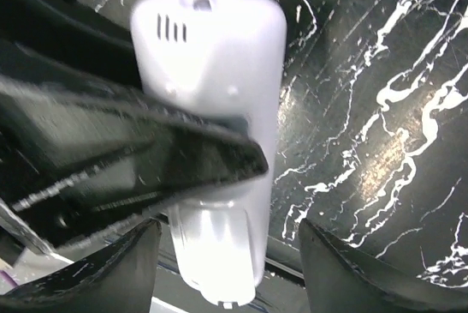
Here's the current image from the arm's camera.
The left/right gap between the gripper fingers and the white remote control measures 0.4 cm to the left.
